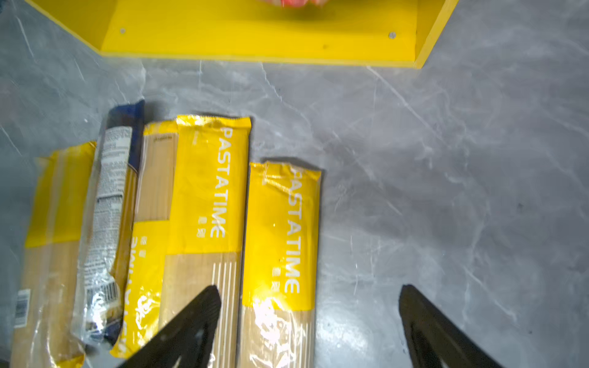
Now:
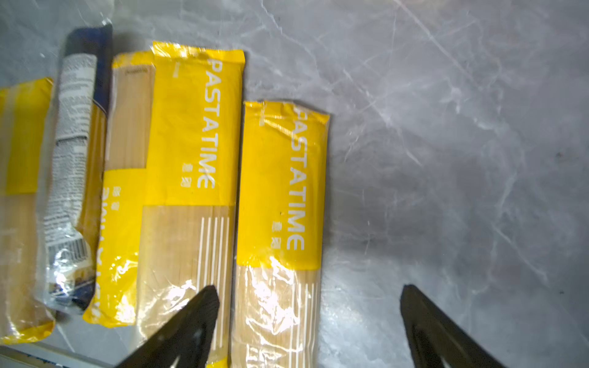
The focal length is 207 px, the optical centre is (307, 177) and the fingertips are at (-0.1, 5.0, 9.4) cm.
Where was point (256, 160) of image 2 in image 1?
[259, 213]
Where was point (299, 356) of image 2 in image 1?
out of view
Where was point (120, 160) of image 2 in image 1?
[147, 213]
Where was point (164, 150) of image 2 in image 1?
[184, 205]
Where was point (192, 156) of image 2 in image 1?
[207, 210]
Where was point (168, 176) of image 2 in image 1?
[186, 228]
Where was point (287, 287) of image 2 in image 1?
[285, 326]
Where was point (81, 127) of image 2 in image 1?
[118, 187]
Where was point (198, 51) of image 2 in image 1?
[213, 120]
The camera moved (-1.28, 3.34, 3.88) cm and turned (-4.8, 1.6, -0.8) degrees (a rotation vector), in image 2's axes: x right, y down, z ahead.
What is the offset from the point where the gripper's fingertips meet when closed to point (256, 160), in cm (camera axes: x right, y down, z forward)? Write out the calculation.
In image 1: (259, 213)
Lens distortion: small, but non-square pixels can throw off triangulation
Depth by eye ~ 19.5 cm
Right of the camera = (x - centre x) * depth / focal length = (256 - 307) * 19.5 / 207 = -4.8 cm
Down from the camera = (y - centre y) * depth / focal length = (160 - 177) * 19.5 / 207 = -1.6 cm
From the fingertips = (right, down, depth) - fingertips = (-4.8, -1.6, 19.5) - (-0.1, 5.0, 9.4) = (-4.7, -6.6, 10.1) cm
If I closed now, would that point be between the fingertips? no
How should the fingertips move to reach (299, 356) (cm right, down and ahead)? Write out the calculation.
In image 1: out of view, so can't triangulate
Depth by eye ~ 16.6 cm
Right of the camera ~ -0.7 cm
Down from the camera ~ 13.6 cm
From the fingertips = (right, down, depth) - fingertips = (-0.7, 13.6, 16.6) - (-0.1, 5.0, 9.4) = (-0.6, 8.6, 7.2) cm
If I closed now, would that point be between the fingertips? no
